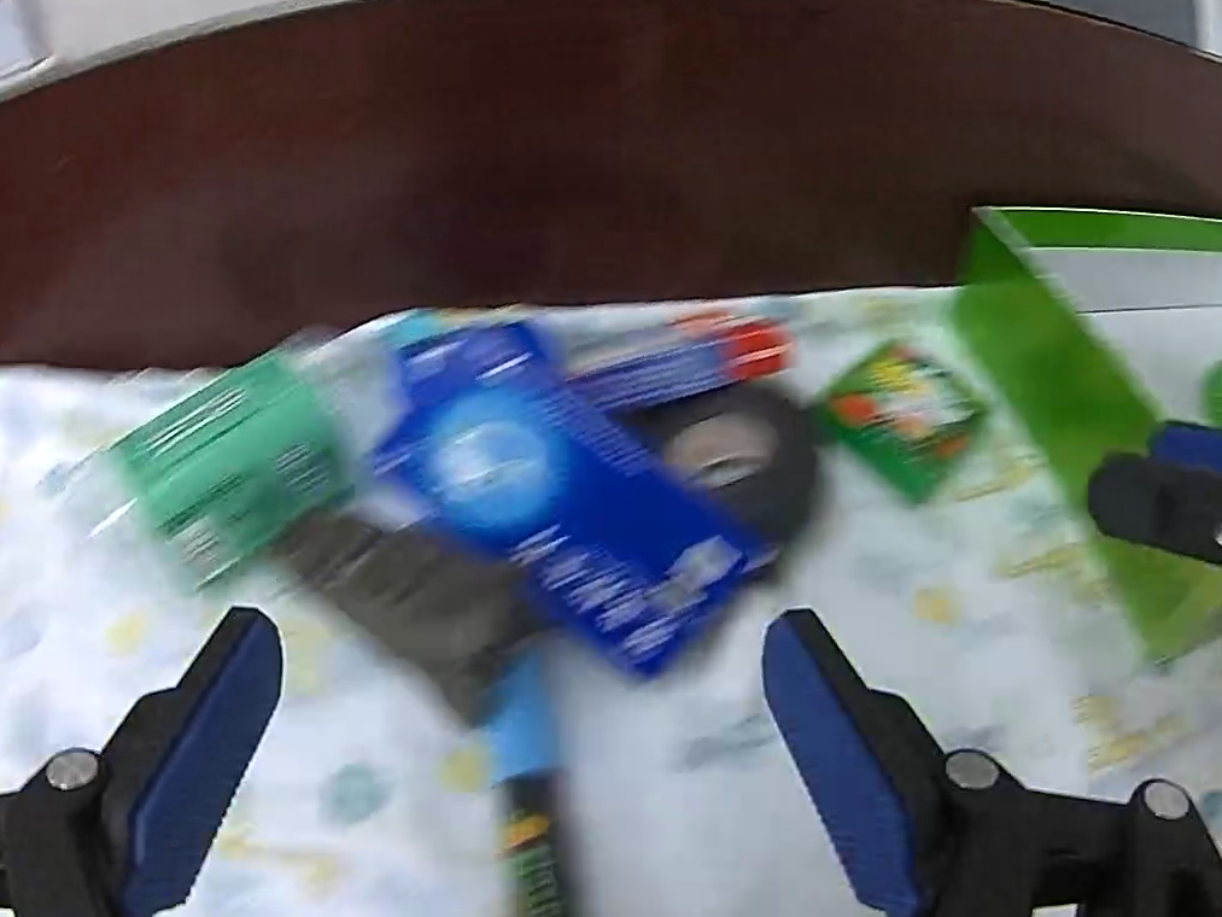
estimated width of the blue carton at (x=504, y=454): 4.9 centimeters
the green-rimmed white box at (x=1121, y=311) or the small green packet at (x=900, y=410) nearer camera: the small green packet
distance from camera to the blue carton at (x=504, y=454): 20.2 centimeters
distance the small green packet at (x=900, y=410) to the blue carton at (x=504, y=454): 16.1 centimeters
